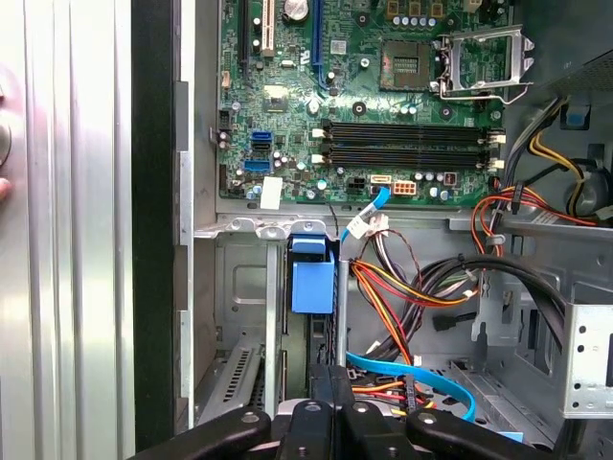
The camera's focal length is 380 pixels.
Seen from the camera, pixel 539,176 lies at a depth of 33.9 cm.
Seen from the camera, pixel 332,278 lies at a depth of 19.4 cm.
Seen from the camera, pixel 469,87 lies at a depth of 32.1 cm.
